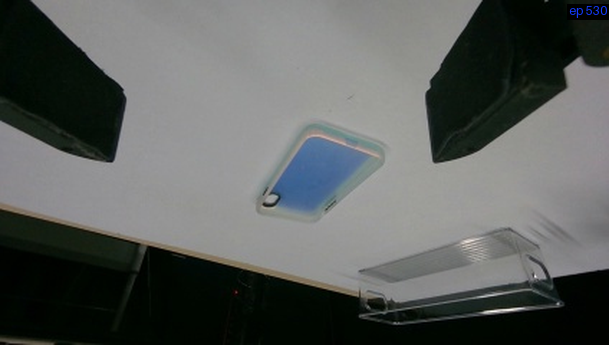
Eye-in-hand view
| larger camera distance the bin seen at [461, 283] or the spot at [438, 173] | The bin seen at [461, 283] |
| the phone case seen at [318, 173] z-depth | 0.292 m |
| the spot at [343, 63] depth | 0.192 m |
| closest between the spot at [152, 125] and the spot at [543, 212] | The spot at [152, 125] |
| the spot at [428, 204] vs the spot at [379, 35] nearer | The spot at [379, 35] |
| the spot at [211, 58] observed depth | 0.192 m |
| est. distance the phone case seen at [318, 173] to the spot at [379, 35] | 0.143 m |
